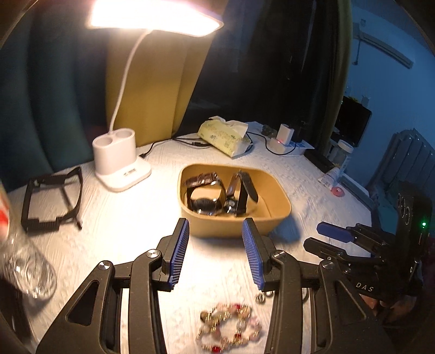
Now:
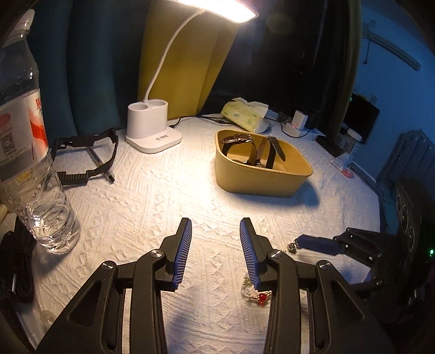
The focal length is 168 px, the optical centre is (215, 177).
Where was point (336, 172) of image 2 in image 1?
[325, 193]
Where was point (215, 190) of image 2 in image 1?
hidden
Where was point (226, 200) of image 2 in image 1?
[191, 248]
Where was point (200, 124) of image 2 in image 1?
[174, 149]
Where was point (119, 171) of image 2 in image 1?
[87, 216]
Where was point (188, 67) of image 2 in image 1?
[156, 88]
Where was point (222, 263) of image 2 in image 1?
[183, 317]
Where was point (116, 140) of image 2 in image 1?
[81, 182]
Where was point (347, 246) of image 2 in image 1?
moved
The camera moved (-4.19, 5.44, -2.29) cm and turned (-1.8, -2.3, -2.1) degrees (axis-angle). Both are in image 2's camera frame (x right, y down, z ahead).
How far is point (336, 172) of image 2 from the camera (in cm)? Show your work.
Match in image 1: (325, 193)
Lens distortion: too large to triangulate
Depth ≈ 38.9 cm
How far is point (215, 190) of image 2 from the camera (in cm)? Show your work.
Match in image 1: hidden, so can't triangulate
Depth ≈ 24.7 cm
